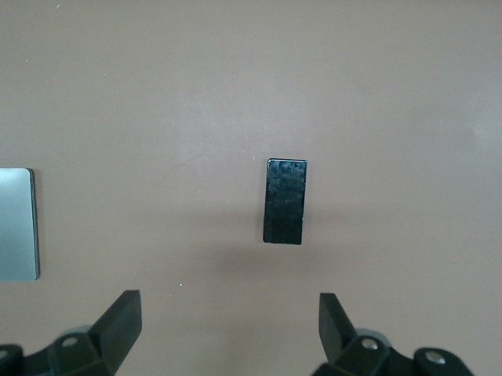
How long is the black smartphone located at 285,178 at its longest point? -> 156mm
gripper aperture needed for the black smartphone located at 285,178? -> 71mm
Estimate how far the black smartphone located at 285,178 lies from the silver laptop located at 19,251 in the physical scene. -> 516mm
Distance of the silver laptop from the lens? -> 562mm
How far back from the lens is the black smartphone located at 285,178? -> 558mm
